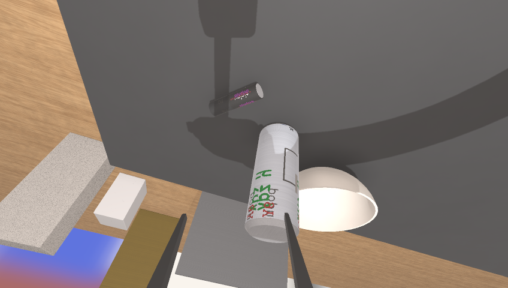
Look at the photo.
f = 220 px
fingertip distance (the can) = 7.8 centimeters
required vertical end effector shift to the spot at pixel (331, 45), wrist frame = up 8.8 centimeters
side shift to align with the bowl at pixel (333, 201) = right 15.3 centimeters
